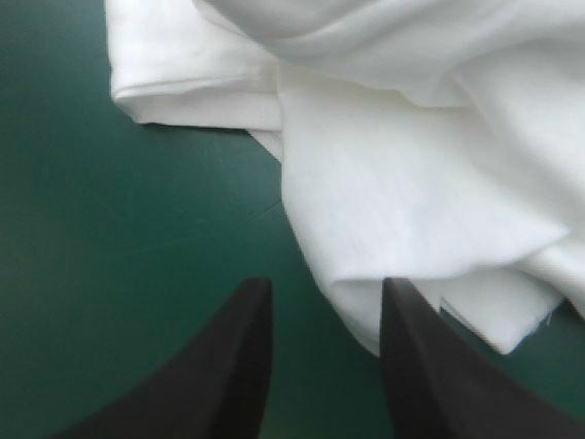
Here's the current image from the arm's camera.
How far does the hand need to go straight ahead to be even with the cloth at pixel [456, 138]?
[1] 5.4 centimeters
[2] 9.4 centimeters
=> [1]
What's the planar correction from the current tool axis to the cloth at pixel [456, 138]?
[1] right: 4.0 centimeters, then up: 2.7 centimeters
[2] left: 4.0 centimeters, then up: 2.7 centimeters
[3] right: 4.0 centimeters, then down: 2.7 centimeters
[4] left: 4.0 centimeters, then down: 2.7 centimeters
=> [1]
